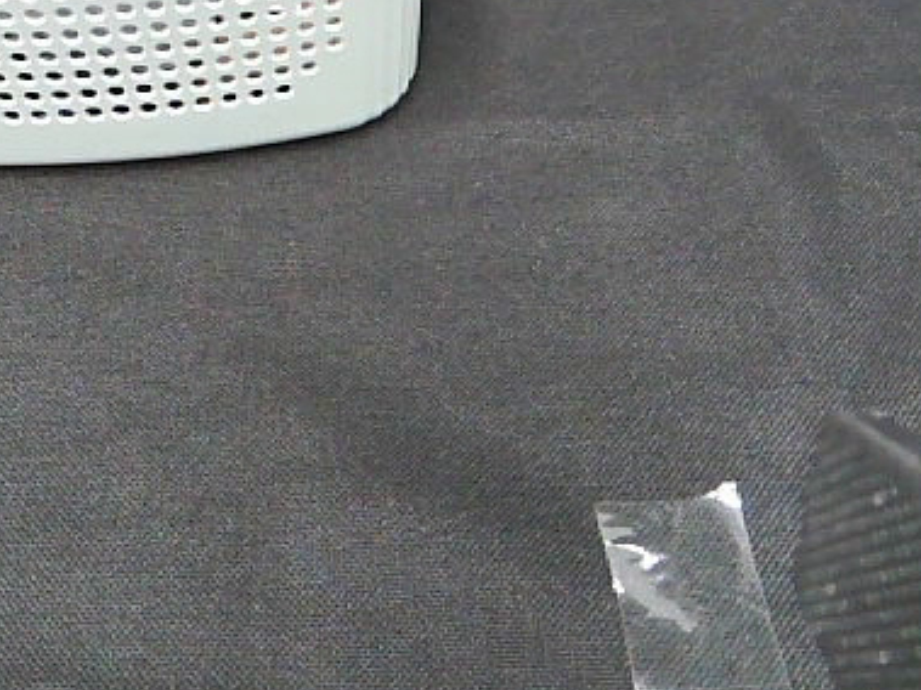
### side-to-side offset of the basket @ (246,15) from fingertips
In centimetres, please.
left: 2.5

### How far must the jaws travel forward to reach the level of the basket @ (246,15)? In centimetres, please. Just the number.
31.2

